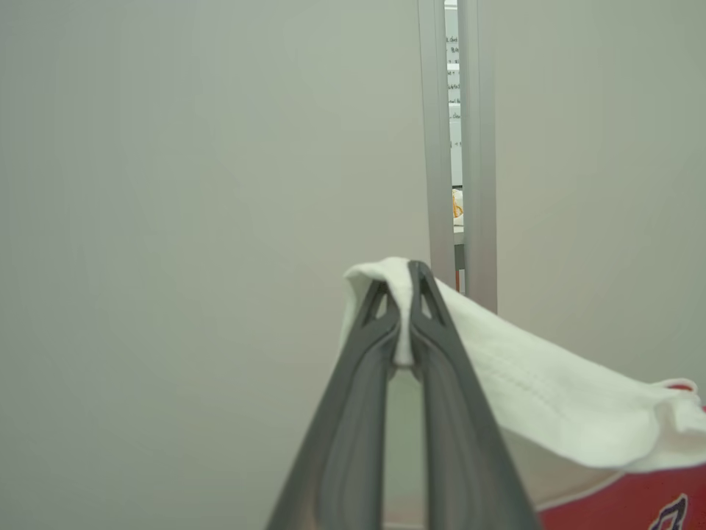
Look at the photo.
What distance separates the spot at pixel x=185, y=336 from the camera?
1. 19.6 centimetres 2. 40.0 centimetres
2. 40.0 centimetres
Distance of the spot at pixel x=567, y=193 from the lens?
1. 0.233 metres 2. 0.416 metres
2. 0.416 metres
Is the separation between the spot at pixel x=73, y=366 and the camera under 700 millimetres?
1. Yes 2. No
1. Yes
